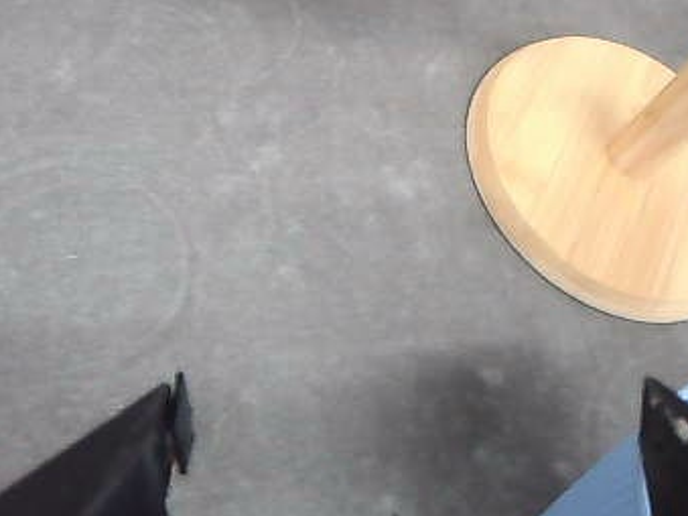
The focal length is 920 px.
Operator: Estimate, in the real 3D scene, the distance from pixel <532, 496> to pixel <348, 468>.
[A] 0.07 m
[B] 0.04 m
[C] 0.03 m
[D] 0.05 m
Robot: A
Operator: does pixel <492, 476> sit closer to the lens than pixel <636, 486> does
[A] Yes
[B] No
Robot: B
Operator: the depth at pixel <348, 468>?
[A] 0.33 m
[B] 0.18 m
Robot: A
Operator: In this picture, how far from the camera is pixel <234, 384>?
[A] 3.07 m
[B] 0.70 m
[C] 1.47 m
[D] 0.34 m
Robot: D
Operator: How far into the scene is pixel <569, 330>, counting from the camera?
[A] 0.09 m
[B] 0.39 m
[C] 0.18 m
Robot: B
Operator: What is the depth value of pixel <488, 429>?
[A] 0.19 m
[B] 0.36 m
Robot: B
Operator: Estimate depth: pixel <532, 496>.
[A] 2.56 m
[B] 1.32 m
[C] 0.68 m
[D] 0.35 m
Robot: D
